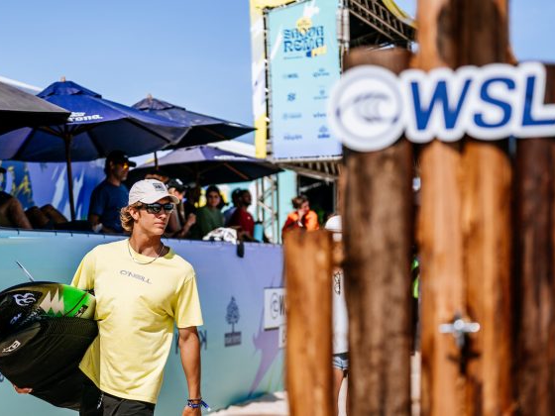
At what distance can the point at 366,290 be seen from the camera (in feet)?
7.37

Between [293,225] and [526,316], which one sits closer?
[526,316]

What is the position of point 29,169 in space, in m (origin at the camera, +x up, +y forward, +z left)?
(0.43, 9.31, 2.82)

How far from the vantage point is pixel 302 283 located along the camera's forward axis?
2.36 m

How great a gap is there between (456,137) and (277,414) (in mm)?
5992

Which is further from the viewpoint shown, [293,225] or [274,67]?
[274,67]

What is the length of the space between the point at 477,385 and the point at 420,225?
46 centimetres

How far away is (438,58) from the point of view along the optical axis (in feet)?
7.54

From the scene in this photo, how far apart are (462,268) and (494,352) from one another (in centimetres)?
24

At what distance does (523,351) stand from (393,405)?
15.0 inches

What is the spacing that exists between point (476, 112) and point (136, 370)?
2.34 m

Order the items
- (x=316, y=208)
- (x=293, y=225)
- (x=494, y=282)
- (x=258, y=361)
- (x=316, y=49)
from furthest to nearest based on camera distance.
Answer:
(x=316, y=208) → (x=316, y=49) → (x=293, y=225) → (x=258, y=361) → (x=494, y=282)

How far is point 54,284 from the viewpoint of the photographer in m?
4.02

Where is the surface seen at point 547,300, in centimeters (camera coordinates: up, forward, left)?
(-25, 223, -73)

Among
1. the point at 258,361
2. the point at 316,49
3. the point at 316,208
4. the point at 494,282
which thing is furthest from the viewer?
the point at 316,208

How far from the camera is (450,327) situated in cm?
222

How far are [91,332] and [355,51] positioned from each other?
2283 mm

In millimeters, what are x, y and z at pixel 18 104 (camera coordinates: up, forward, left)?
(759, 5999, 1898)

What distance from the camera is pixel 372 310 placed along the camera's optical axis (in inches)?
88.3

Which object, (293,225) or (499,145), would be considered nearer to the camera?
(499,145)

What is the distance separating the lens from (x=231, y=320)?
7.91 meters

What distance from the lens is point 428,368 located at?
89.2 inches

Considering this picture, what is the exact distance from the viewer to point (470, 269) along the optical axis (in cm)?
224
